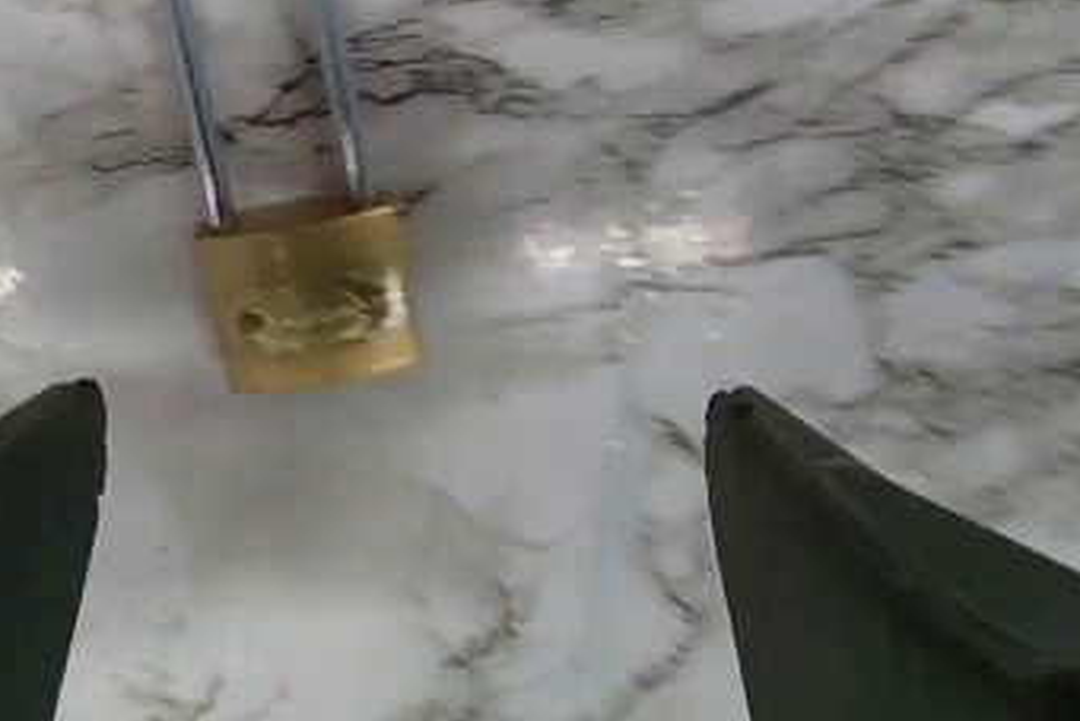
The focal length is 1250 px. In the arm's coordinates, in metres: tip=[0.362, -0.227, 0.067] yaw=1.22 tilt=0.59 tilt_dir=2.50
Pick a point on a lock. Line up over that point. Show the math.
Lock: pixel (297, 290)
Going straight down, the gripper lands at: (363, 304)
Error right in the picture ≈ -0.010 m
Error up in the picture ≈ 0.003 m
Picture right, in the arm's axes = (cos(yaw), sin(yaw)) = (cos(1.22), sin(1.22)) = (0.344, 0.939)
Picture up, in the arm's axes = (-sin(yaw), cos(yaw)) = (-0.939, 0.344)
Move = error right × picture right + error up × picture up = -0.010 × (0.344, 0.939) + 0.003 × (-0.939, 0.344) = (-0.006, -0.008) m
Target = tip + move = (0.362, -0.227) + (-0.006, -0.008) = (0.356, -0.235) m
Distance to move = √((-0.006)² + (-0.008)²) = 0.010 m
Lined up before the move (within 0.02 m)? 0.010 < 0.02, so yes
